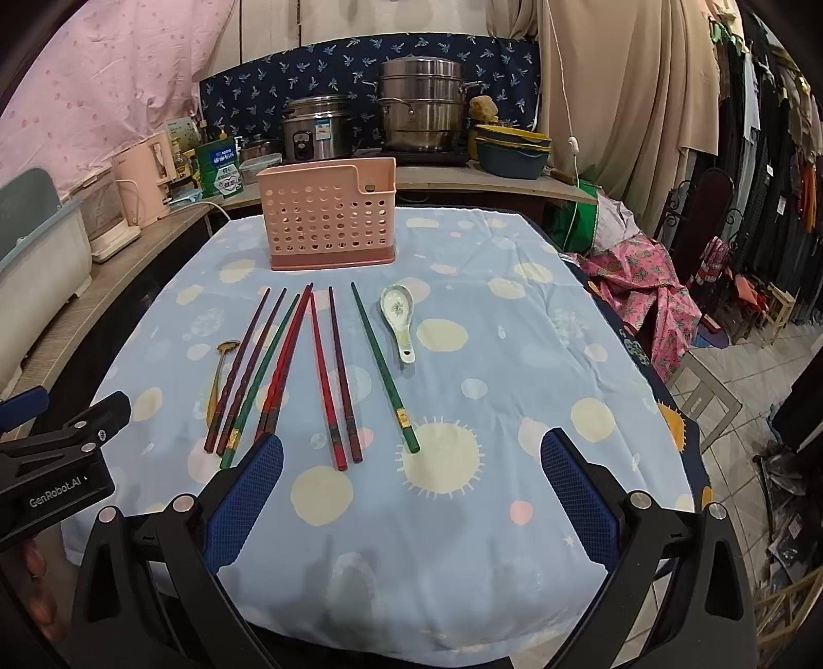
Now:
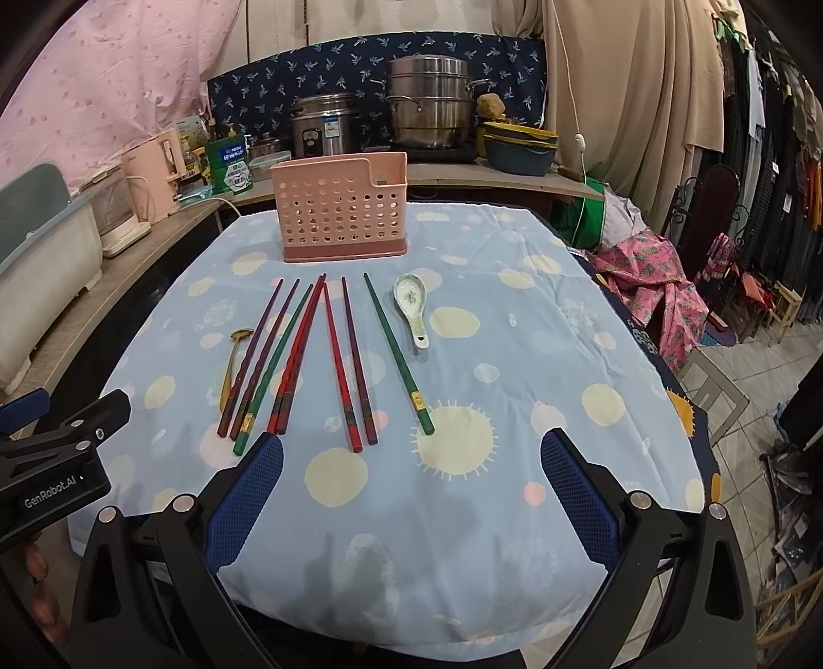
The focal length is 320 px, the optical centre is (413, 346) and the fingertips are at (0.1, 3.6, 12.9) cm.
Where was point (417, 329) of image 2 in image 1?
[403, 343]
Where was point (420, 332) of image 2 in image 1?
[406, 346]
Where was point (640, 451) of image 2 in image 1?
[630, 466]
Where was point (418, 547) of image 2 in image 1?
[405, 564]
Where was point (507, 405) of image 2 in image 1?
[495, 421]
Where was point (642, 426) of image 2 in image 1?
[632, 442]
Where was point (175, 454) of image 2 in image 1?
[165, 467]
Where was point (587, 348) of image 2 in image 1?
[578, 360]
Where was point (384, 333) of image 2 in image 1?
[370, 346]
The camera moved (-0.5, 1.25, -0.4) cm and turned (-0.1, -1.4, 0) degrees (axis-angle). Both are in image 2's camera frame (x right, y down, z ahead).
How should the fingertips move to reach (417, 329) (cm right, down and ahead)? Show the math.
Match in image 1: (403, 343)
Lens distortion: small
With the camera's turn undone = (403, 343) rotated by (0.1, 1.4, 0) degrees = (411, 342)
Parallax in y = 342 − 329 = 13 px
Pixels from centre = 342 − 346 = -4 px
Depth = (focal length × move down − pixels from centre × move ahead) / parallax = (320 × 1.25 − (-4) × (-0.4)) / 13 = (400 − 1.6) / 13 = 398.4 / 13 = 30.6 cm
Right of the camera = (x − centre x) × depth / focal length = (417 − 413) × 30.6 / 320 = 0.4 cm
Down from the camera = (y − centre y) × depth / focal length = (329 − 346) × 30.6 / 320 = -1.6 cm
From the fingertips = (right, down, depth) − fingertips = (0.4, -1.6, 30.6) − (0.1, 3.6, 12.9) = (0.3, -5.2, 17.7) cm
Would the fingertips close on that exact spot? no
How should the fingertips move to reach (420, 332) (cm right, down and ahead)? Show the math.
Match in image 1: (406, 346)
Lens distortion: small
With the camera's turn undone = (406, 346) rotated by (0.1, 1.4, 0) degrees = (414, 345)
Parallax in y = 345 − 332 = 13 px
Pixels from centre = 345 − 346 = -1 px
Depth = (focal length × move down − pixels from centre × move ahead) / parallax = (320 × 1.25 − (-1) × (-0.4)) / 13 = (400 − 0.4) / 13 = 399.6 / 13 = 30.7 cm
Right of the camera = (x − centre x) × depth / focal length = (420 − 413) × 30.7 / 320 = 0.7 cm
Down from the camera = (y − centre y) × depth / focal length = (332 − 346) × 30.7 / 320 = -1.3 cm
From the fingertips = (right, down, depth) − fingertips = (0.7, -1.3, 30.7) − (0.1, 3.6, 12.9) = (0.6, -4.9, 17.8) cm
Would the fingertips close on that exact spot? no
